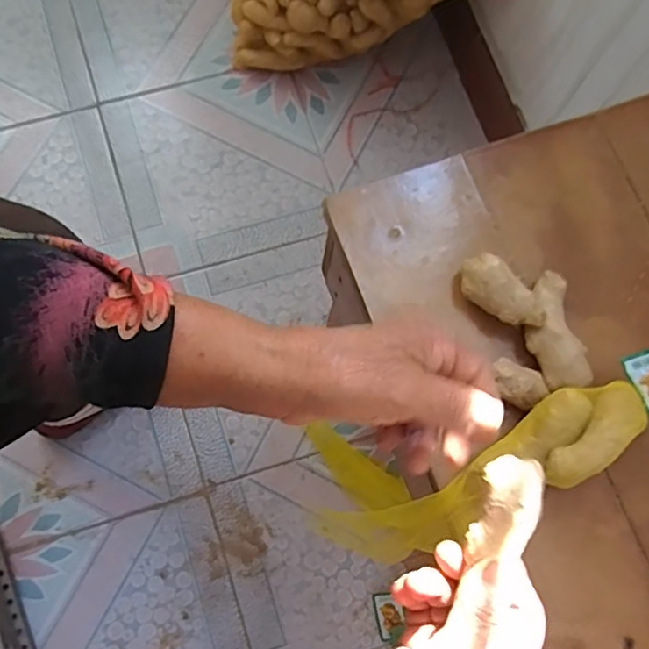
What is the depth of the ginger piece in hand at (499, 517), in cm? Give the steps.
Edge pixels: (511, 455), (480, 563)
Real size ≈ 5.6 cm
Apparent size = √((511 - 480)² + (563 - 455)²) = 112 px
Focal length ≈ 580 px
Distance from the camera = focal length × real size / apparent size = 580 × 5.6 / 112 = 29.0 cm
